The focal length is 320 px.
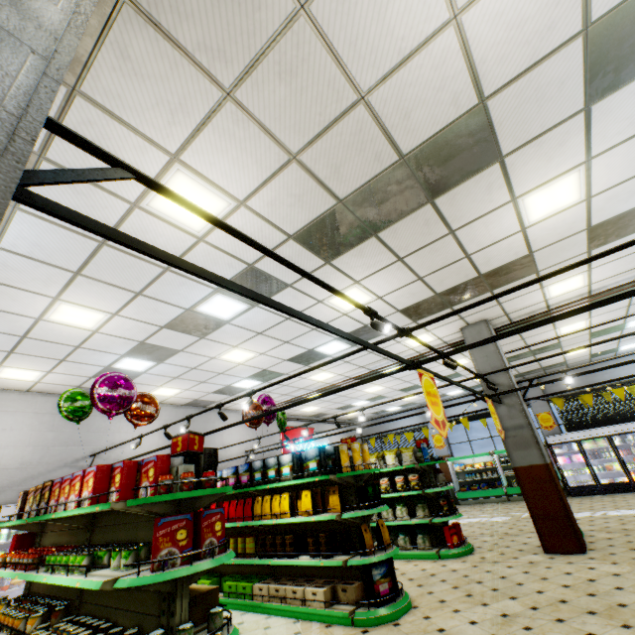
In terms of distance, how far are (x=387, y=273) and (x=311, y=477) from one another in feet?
12.6

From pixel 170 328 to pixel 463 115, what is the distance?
603 centimetres

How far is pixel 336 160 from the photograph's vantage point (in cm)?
359

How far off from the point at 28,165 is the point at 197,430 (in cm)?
1047

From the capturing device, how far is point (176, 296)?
5.51 m

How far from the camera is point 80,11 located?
1282mm

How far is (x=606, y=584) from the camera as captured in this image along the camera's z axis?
14.9 feet

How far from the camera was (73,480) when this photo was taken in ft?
12.4

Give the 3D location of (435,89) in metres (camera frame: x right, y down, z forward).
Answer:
(1.13, -2.19, 3.05)

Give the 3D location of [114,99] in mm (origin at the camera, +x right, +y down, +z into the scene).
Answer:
(-1771, -1901, 2771)

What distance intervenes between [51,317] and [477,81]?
7067 mm

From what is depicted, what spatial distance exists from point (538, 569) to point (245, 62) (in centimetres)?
844

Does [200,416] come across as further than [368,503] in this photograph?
Yes

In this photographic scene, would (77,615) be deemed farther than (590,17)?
Yes

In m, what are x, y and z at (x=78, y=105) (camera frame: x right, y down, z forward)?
(-2.09, -1.85, 2.78)

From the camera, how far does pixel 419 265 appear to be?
5664 mm

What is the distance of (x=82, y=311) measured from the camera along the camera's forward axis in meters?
5.54

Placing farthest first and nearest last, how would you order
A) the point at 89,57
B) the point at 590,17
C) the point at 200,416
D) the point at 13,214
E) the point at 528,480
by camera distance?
the point at 200,416 → the point at 528,480 → the point at 13,214 → the point at 590,17 → the point at 89,57

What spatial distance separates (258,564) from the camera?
5902 mm

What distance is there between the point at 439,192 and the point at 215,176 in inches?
112

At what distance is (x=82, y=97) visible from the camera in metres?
2.73

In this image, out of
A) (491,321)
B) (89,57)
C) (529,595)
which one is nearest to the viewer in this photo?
(89,57)
